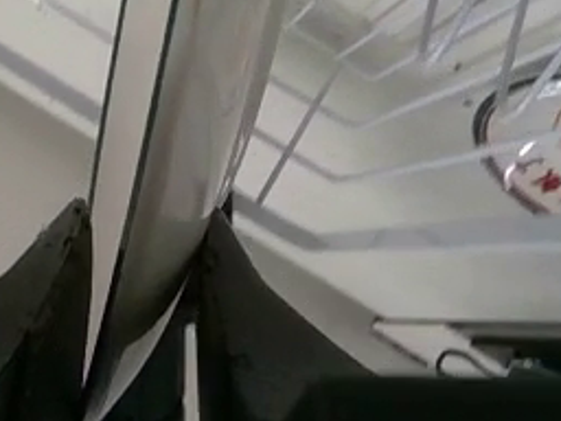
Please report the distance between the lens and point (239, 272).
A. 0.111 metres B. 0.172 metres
A
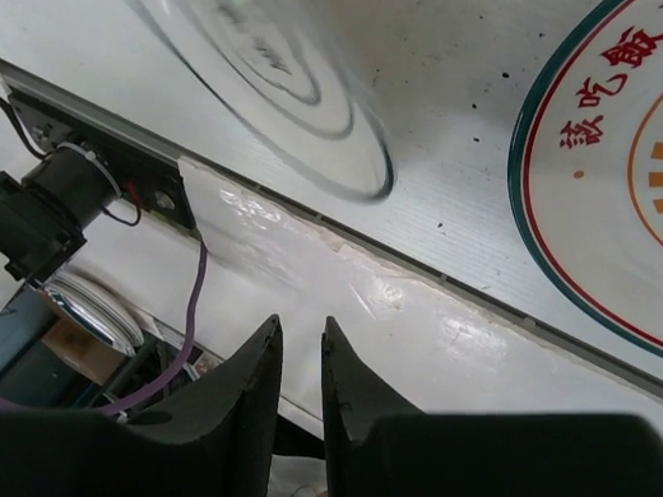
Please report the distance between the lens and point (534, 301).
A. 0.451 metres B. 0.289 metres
B
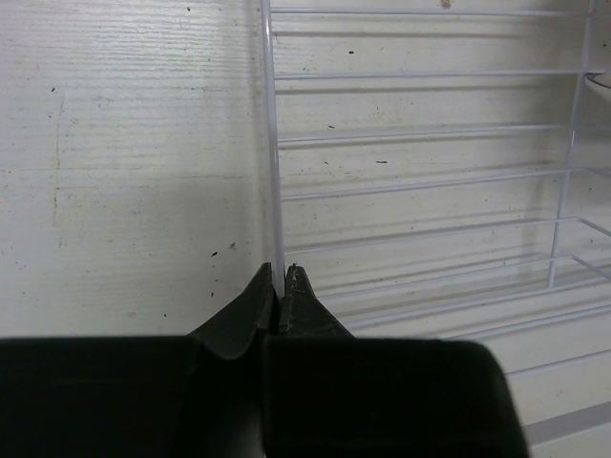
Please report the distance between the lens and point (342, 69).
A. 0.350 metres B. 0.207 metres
B
